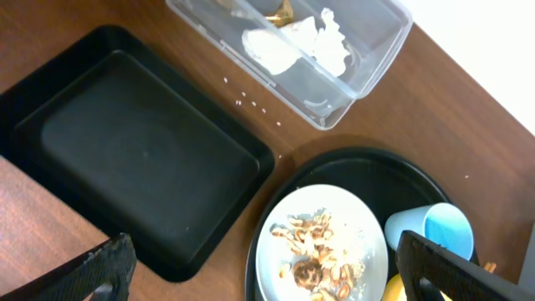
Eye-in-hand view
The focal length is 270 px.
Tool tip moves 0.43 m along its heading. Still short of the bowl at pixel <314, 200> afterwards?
no
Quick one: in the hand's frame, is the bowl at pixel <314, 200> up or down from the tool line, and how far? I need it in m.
It's 0.152 m down in the gripper's frame.
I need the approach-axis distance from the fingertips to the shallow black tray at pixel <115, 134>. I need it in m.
0.234 m ahead.
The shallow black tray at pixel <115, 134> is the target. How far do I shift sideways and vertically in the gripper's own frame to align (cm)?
Shift 18.6 cm left and 5.4 cm down.
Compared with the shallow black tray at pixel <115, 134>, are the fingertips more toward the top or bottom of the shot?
The fingertips are nearer the bottom of the shot than the shallow black tray at pixel <115, 134>.
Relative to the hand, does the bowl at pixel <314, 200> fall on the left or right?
Hmm, right.
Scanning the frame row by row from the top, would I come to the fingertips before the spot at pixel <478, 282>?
Yes.
